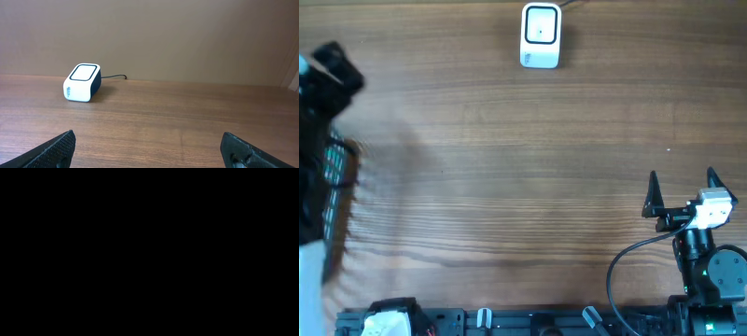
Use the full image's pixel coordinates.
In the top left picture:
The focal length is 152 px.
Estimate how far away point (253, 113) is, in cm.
44.3
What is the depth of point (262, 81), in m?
0.620
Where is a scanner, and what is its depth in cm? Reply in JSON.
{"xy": [82, 82], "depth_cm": 46.0}
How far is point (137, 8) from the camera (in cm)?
52.4
